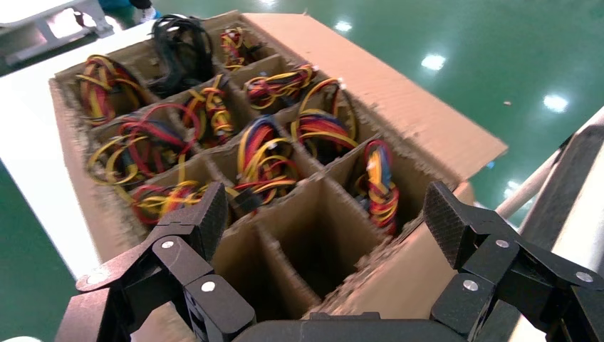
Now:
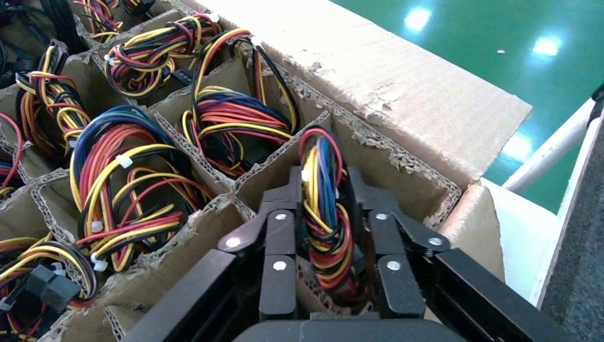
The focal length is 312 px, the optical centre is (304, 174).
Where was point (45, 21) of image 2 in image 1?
[191, 51]
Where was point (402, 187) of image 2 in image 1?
[419, 184]
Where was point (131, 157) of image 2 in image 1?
[273, 144]
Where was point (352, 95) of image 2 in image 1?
[396, 125]
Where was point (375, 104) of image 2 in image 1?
[409, 132]
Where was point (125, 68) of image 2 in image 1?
[262, 93]
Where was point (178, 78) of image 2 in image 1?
[283, 100]
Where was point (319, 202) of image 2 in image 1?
[380, 178]
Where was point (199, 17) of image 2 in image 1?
[308, 68]
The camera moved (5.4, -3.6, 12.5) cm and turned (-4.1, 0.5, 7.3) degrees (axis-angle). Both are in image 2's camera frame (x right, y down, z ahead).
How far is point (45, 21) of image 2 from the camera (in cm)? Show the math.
Same point in image 1: (191, 51)
Lens distortion: small
With the camera's turn undone = (191, 51) rotated by (4.1, -0.5, -7.3) degrees = (168, 40)
Shift in x = 168 - 45 = 123 px
Pixels from centre = 168 - 304 = -136 px
Depth = (focal length * move right - pixels from centre * move ahead) / shift = (312 * 5.4 - (-136) * 12.5) / 123 = (1684.8 - (-1700)) / 123 = 3384.8 / 123 = 27.5 cm
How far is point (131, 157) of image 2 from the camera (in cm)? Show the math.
Same point in image 1: (273, 144)
Lens distortion: small
With the camera's turn undone = (273, 144) rotated by (4.1, -0.5, -7.3) degrees = (265, 126)
Shift in x = 265 - 131 = 134 px
Pixels from centre = 265 - 304 = -39 px
Depth = (focal length * move right - pixels from centre * move ahead) / shift = (312 * 5.4 - (-39) * 12.5) / 134 = (1684.8 - (-487.5)) / 134 = 2172.3 / 134 = 16.2 cm
